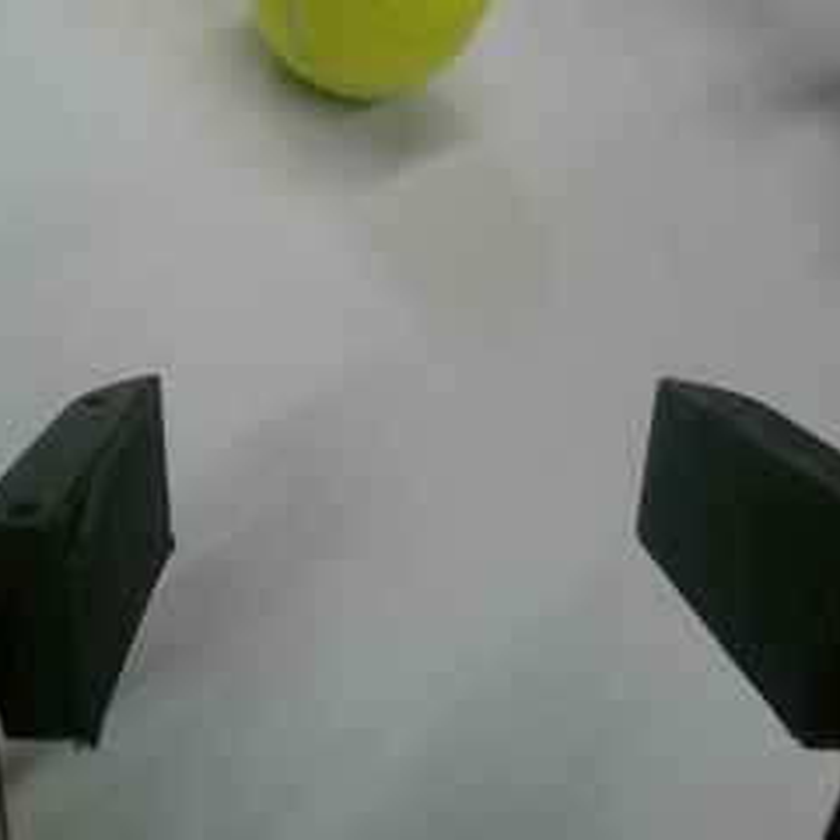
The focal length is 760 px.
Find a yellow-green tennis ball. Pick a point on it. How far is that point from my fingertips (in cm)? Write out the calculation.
Where the fingertips would meet: pixel (397, 433), depth ≈ 11.2 cm
Yellow-green tennis ball: pixel (369, 47), depth ≈ 18.6 cm
Ahead = object depth − fingertip depth = 18.6 − 11.2 = 7.4 cm
Right of the fingertips ≈ 0.0 cm
Down from the fingertips ≈ -9.4 cm
Total distance = √(ahead² + right² + down²) = √(7.4² + 0.0² + (-9.4)²) = 12.0 cm
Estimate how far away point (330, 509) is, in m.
0.156
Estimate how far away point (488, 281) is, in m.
0.203
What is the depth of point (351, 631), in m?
0.145
